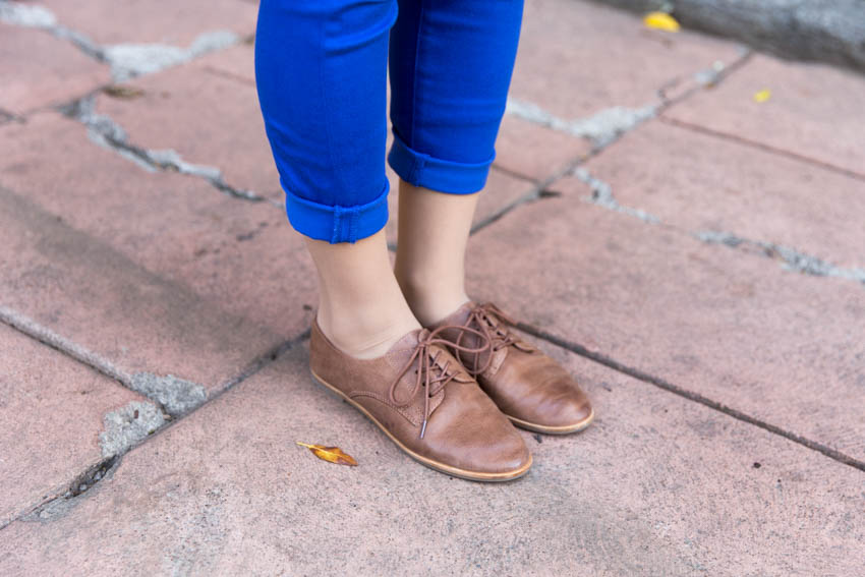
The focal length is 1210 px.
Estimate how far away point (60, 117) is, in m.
1.69
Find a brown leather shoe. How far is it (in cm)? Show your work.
Pixel: (425, 405)
Edges: (311, 336), (529, 466)
Size in pixels = sqrt((529 - 311)^2 + (466 - 336)^2) = 254 px
Actual size ≈ 24.2 cm
Depth = focal length * actual size / size in pixels = 1210 * 24.2 / 254 = 115.3 cm
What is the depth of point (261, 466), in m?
1.12
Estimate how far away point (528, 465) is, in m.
1.14
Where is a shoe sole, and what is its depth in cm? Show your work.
Pixel: (425, 459)
Edges: (309, 371), (519, 477)
Size in pixels = sqrt((519 - 309)^2 + (477 - 371)^2) = 235 px
Actual size ≈ 22.0 cm
Depth = focal length * actual size / size in pixels = 1210 * 22.0 / 235 = 113.3 cm
